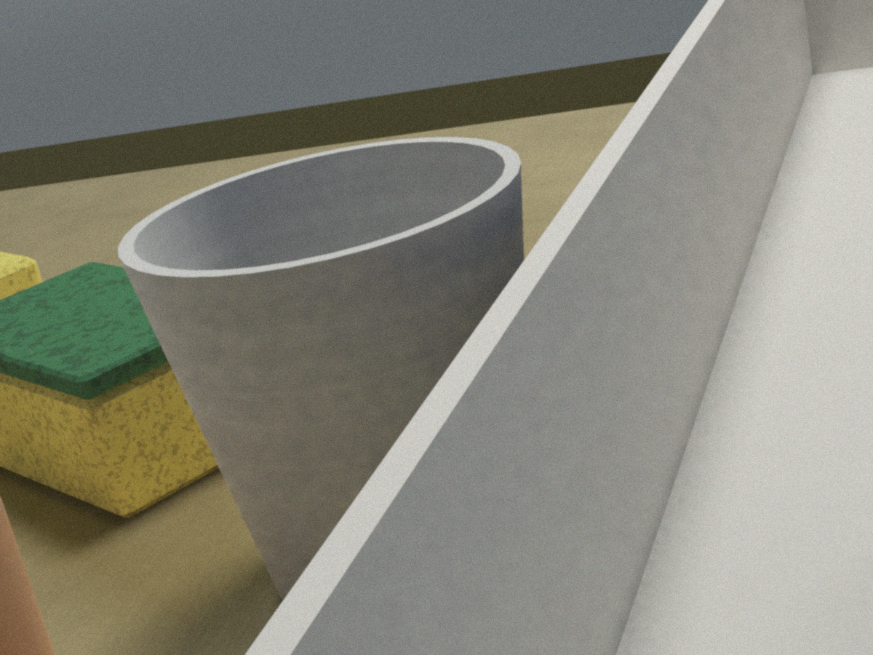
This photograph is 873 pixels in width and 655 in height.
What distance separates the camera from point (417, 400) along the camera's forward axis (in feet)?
0.868

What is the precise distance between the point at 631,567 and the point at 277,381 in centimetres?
7.4

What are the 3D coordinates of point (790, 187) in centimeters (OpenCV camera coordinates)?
(11.5, -4.5, 47.8)

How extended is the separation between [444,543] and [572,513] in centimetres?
5.8

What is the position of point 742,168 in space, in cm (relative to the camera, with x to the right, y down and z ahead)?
(8.8, -4.6, 42.2)

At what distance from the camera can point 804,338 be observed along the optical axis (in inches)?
14.38

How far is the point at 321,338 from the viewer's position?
255mm

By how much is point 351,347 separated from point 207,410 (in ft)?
0.119

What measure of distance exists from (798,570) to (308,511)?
0.091 metres

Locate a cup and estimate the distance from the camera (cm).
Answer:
(325, 325), 25.4 cm

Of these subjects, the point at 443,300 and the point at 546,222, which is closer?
the point at 443,300

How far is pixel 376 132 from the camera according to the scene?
4.762 m

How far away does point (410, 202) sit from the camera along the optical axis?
317 millimetres

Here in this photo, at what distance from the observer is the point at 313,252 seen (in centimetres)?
32.2

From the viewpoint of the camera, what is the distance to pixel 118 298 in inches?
15.48

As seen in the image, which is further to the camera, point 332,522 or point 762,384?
point 762,384

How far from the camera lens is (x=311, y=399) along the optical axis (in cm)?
26.1

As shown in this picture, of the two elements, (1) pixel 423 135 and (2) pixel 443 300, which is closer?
(2) pixel 443 300
